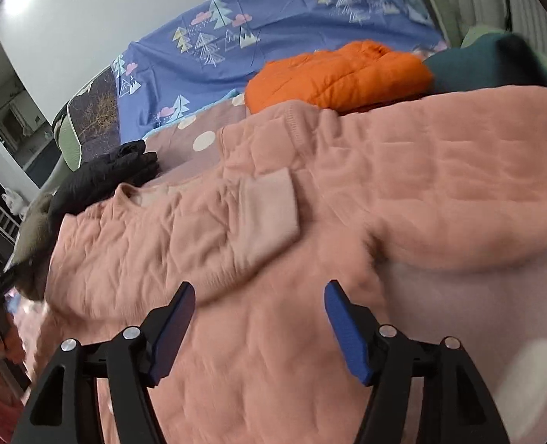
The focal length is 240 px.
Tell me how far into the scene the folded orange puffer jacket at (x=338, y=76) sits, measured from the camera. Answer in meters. I'd say 0.220 m.
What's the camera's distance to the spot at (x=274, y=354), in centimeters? Close to 13.7 cm.
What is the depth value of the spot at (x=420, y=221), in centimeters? About 14.5 cm.
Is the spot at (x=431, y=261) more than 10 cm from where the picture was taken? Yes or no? Yes
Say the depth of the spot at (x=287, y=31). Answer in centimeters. Close to 69.7 cm.
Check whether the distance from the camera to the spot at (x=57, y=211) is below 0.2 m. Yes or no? No
